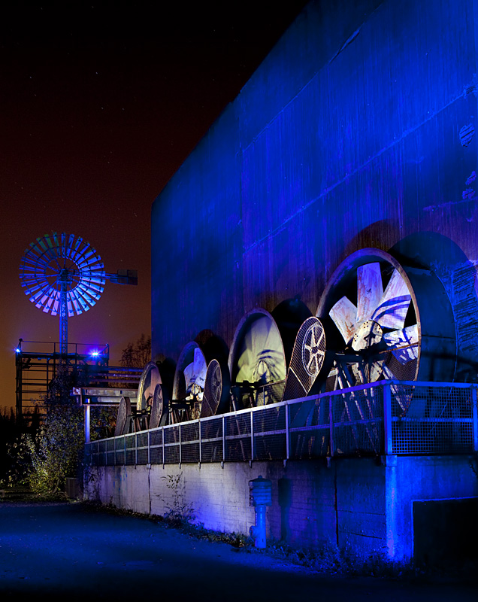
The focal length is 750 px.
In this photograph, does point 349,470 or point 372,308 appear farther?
point 372,308

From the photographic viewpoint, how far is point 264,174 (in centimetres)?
2142

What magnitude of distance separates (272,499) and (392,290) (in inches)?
185

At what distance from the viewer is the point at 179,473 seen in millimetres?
18688

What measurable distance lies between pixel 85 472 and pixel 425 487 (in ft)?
71.6

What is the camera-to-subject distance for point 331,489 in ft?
38.2

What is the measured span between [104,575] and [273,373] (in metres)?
10.4

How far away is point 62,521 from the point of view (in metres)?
19.9

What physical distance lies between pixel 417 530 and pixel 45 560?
590 centimetres

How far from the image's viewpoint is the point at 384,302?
15141 millimetres

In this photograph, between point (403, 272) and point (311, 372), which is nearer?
point (403, 272)

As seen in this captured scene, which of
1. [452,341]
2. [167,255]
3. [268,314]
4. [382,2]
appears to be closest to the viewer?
[452,341]

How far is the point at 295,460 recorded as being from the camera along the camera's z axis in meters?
12.9

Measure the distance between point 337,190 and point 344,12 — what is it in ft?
13.6

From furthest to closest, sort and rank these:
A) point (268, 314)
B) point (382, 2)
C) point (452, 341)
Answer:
point (268, 314), point (382, 2), point (452, 341)

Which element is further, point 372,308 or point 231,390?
point 231,390

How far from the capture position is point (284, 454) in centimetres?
1414

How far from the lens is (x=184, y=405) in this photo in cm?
2614

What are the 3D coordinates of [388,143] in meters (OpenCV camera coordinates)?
(3.10, -3.26, 15.46)

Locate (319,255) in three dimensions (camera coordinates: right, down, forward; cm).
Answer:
(196, -110, 1812)

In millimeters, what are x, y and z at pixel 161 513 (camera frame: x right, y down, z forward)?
(-2073, 5659, 19922)

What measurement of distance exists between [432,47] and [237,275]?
10358 millimetres

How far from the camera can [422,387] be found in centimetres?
1088
